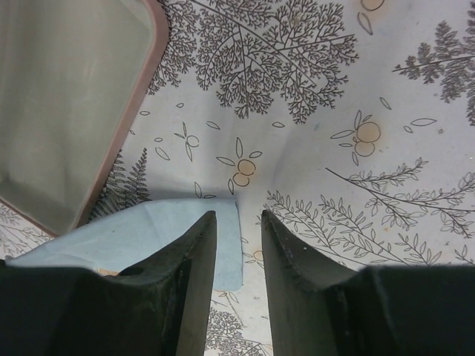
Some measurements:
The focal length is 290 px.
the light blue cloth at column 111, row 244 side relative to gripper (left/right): left
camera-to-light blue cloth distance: 7.2 inches
